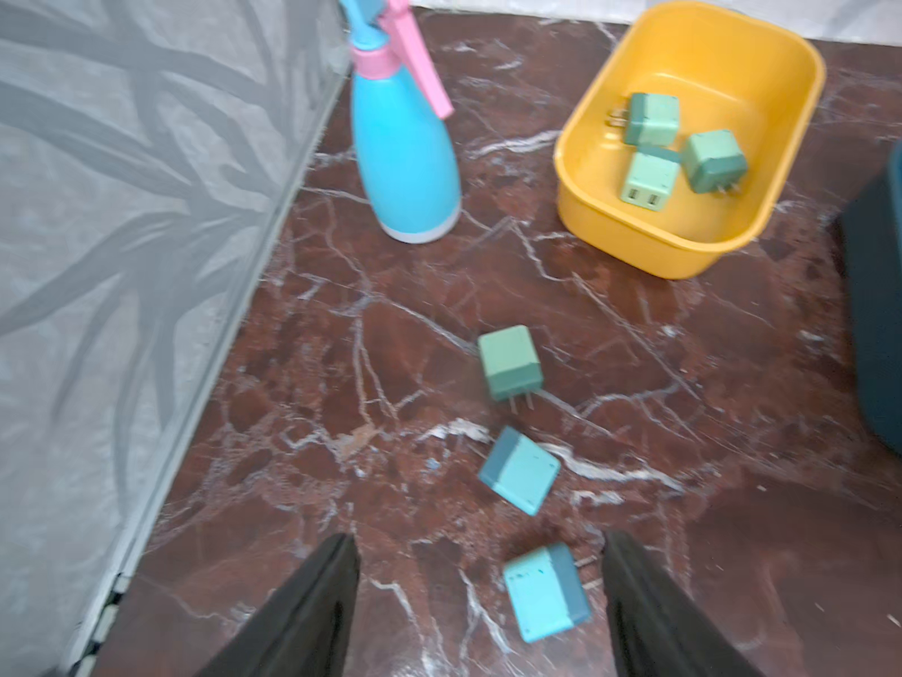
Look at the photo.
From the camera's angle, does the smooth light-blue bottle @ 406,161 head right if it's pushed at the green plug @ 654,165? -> yes
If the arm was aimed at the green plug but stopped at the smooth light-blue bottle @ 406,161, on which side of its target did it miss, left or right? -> left
